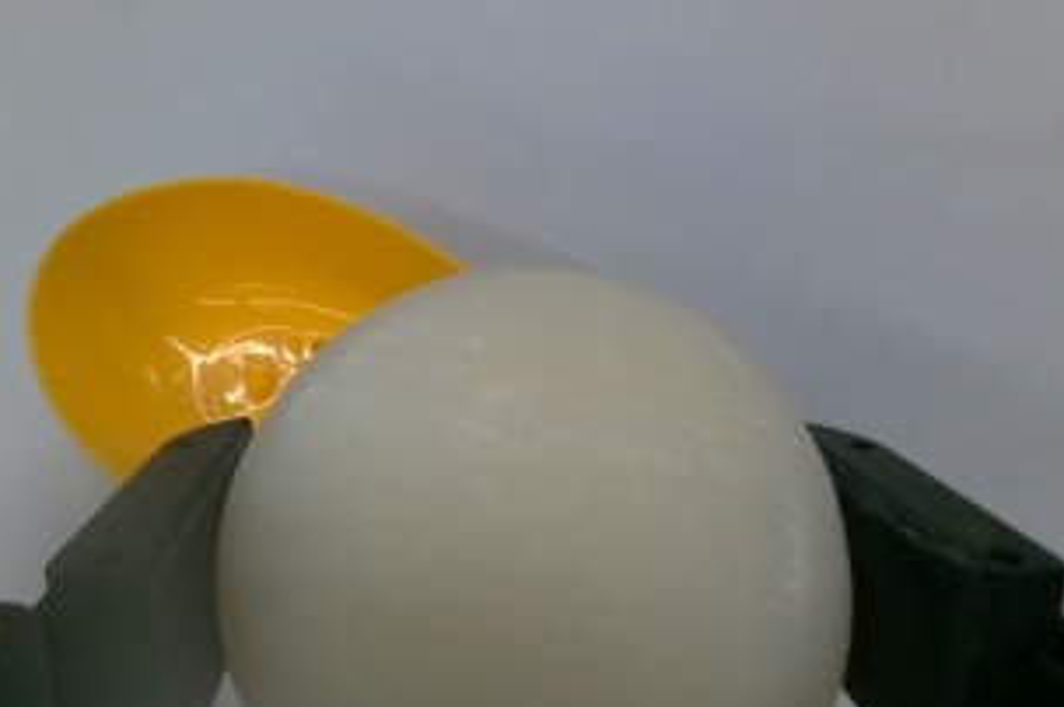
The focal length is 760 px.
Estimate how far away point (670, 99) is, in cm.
22.8
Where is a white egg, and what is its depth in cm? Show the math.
Position in the image: (533, 586)
Endpoints: (222, 554), (845, 554)
Apparent size = 845 − 222 = 623 px
Real size ≈ 6.4 cm
Distance from the camera = focal length × real size ÷ apparent size = 760 × 6.4 ÷ 623 = 7.8 cm
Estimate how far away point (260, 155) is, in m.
0.242
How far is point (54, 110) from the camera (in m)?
0.260
